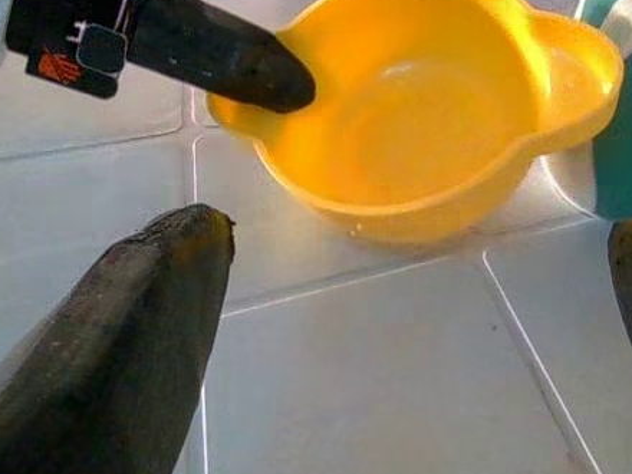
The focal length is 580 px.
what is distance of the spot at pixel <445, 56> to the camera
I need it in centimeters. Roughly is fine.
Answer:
23 centimeters or so.
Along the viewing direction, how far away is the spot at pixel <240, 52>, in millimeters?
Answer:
205 millimeters.
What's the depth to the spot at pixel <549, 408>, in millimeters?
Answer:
Roughly 178 millimeters from the viewpoint.
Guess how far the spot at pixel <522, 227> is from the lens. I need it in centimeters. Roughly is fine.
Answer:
Approximately 24 centimeters.
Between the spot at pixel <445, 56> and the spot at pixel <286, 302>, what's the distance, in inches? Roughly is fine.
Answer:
It's about 5 inches.
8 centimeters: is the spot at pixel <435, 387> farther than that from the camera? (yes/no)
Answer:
yes
